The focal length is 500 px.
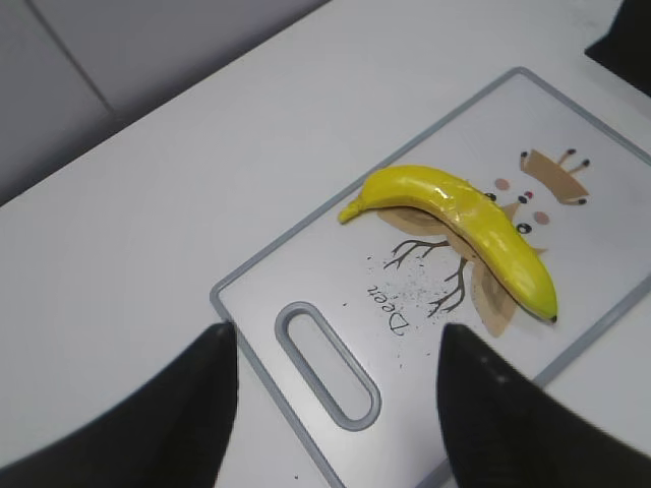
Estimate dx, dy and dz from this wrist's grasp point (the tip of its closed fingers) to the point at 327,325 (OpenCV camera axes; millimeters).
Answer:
(-4, 45, 282)

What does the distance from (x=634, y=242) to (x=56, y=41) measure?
0.524 meters

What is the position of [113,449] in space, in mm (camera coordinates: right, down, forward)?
(-31, 32, 72)

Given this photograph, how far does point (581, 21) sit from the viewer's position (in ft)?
1.635

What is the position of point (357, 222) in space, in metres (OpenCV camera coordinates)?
(0.025, -0.006, 0.439)

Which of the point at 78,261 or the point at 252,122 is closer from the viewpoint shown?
the point at 78,261

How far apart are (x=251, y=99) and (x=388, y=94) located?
0.143m

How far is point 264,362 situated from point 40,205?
295 mm

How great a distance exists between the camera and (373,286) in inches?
16.17

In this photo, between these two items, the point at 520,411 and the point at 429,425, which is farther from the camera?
the point at 429,425

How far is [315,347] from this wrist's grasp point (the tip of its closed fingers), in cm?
28.7

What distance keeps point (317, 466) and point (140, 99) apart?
419mm

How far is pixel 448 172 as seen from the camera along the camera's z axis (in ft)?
1.465

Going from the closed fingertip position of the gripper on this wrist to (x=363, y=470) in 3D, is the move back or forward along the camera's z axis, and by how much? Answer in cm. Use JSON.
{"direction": "forward", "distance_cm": 23.5}

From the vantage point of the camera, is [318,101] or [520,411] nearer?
[520,411]

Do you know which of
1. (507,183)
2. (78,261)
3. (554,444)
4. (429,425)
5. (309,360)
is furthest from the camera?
(78,261)

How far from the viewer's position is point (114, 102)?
0.538 m

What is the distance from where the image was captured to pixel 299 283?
16.66 inches

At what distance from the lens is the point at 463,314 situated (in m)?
0.390

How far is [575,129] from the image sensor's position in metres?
0.444

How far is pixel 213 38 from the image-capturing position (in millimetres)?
553

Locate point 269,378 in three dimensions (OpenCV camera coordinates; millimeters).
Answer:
(-47, 118, 395)

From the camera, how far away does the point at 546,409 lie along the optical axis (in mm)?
83

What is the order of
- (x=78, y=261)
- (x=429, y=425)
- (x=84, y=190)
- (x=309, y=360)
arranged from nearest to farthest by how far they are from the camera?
(x=429, y=425), (x=309, y=360), (x=78, y=261), (x=84, y=190)

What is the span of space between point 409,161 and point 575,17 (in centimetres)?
23.0

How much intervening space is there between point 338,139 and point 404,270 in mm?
152

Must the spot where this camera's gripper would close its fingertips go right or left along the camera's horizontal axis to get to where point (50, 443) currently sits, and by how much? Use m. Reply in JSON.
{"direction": "left", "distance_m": 0.041}
